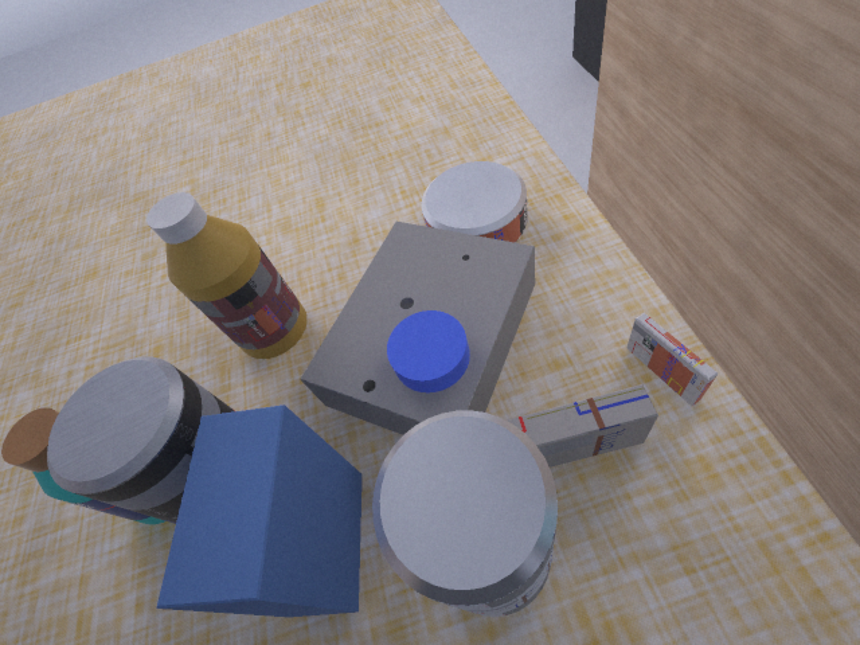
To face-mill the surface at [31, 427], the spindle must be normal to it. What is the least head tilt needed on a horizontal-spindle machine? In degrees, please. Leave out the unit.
90

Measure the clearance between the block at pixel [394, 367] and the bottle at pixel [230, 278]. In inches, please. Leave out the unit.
2.0

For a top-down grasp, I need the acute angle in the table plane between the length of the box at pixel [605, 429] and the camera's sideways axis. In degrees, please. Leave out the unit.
11

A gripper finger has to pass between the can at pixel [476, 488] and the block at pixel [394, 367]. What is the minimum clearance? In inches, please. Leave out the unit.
0.7

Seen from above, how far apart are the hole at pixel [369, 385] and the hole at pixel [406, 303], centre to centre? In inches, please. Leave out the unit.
2.5

